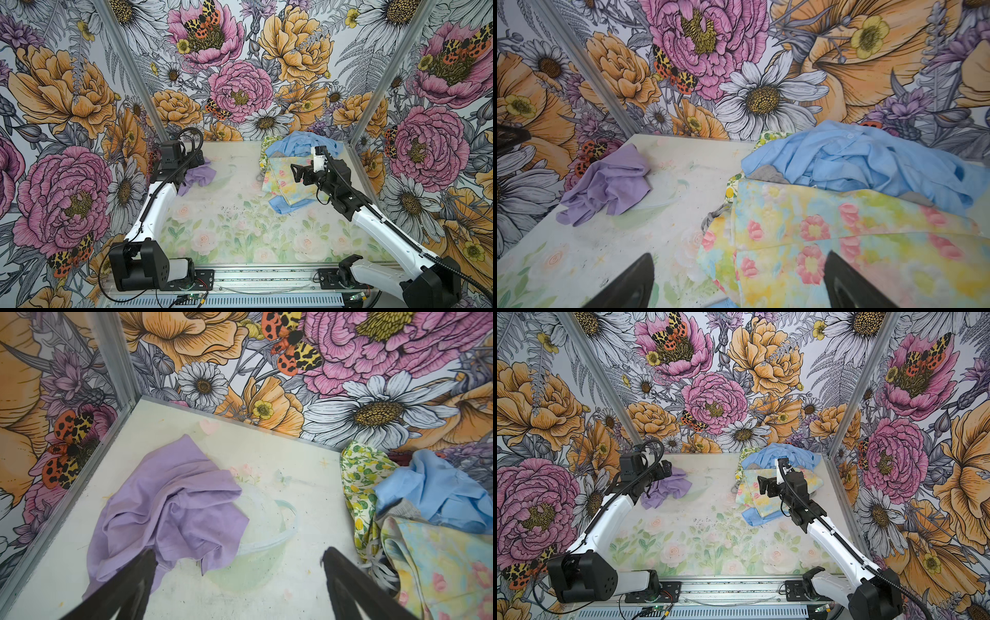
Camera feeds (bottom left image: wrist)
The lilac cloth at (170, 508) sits 23.1cm from the gripper's fingertips.
